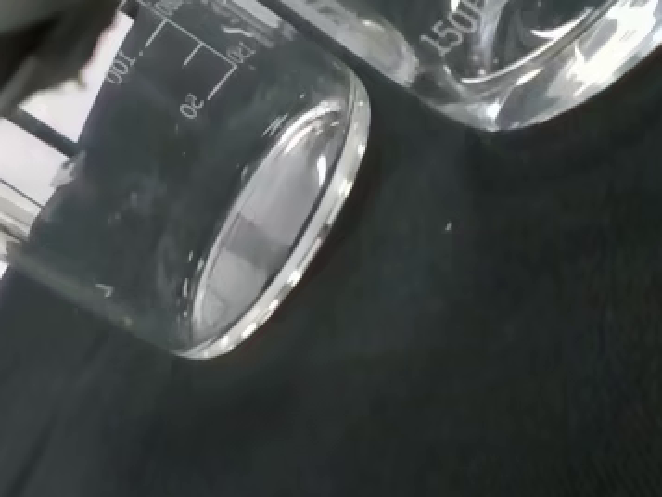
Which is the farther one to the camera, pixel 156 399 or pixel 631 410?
pixel 156 399

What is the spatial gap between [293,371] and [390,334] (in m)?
0.03

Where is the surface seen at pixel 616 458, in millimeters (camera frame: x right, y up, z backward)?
(25, -19, -103)

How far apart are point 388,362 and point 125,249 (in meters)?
0.09

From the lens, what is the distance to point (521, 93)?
0.14 metres

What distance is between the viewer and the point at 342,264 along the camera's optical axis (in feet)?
0.59

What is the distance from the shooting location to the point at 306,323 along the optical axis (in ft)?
0.59

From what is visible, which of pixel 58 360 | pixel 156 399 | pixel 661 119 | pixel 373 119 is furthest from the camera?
pixel 58 360

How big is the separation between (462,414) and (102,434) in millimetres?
131

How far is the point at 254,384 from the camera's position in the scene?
0.18 metres

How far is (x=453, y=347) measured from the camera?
0.450ft

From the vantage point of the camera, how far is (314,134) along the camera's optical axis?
213 millimetres

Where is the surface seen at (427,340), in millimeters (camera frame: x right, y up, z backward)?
(12, -12, -144)

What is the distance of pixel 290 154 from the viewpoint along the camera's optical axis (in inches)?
8.61

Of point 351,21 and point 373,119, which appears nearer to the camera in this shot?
point 351,21

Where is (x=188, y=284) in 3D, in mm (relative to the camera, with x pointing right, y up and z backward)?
(-29, -7, -229)

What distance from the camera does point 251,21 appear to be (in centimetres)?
21.2

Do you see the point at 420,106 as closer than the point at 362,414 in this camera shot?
No

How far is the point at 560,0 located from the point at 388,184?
0.05 meters

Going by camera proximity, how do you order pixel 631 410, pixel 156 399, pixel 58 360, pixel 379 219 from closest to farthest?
pixel 631 410
pixel 379 219
pixel 156 399
pixel 58 360

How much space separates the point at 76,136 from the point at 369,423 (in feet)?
0.33

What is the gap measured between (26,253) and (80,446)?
0.199 feet

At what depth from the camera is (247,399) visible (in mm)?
183
